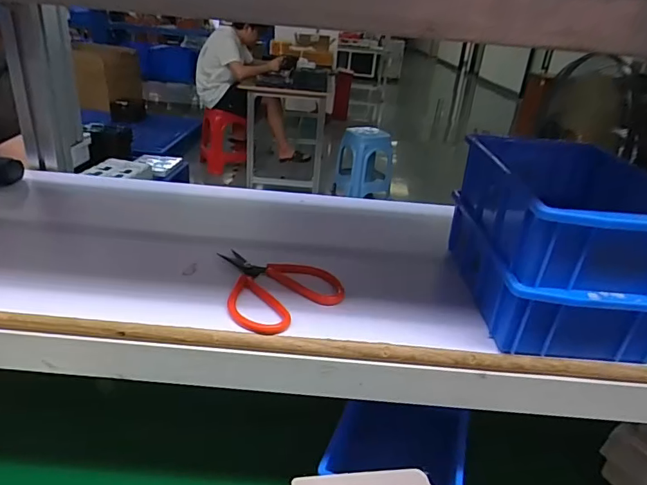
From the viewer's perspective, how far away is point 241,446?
0.73m

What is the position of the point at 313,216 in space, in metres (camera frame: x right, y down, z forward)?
(-0.014, -0.037, 0.660)

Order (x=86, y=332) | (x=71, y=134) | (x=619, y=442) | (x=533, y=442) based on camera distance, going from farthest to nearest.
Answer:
(x=71, y=134) → (x=533, y=442) → (x=619, y=442) → (x=86, y=332)

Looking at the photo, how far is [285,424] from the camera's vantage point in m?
0.72

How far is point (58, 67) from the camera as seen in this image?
596 millimetres

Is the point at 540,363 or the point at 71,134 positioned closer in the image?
the point at 540,363

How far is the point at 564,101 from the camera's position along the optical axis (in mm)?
1071

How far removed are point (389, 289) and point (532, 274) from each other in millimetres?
302

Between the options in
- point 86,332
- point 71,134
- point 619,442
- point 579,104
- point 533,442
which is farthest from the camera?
point 579,104

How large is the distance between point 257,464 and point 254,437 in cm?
4.0

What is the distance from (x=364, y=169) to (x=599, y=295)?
2641 mm

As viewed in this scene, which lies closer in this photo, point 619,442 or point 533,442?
point 619,442

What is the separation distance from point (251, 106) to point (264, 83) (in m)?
0.15

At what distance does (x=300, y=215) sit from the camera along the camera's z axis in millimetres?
666

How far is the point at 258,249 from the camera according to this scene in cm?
69.9

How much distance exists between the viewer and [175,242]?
2.253ft

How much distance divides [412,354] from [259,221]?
390 millimetres

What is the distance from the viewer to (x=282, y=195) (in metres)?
0.67

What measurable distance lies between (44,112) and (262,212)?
1.009 ft

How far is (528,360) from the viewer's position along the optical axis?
13.88 inches

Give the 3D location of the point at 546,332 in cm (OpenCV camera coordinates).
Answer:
(16.5, 6.7, 34.1)

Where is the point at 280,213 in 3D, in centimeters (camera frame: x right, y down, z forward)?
(-6.2, -4.2, 67.4)

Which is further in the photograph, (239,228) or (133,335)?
(239,228)
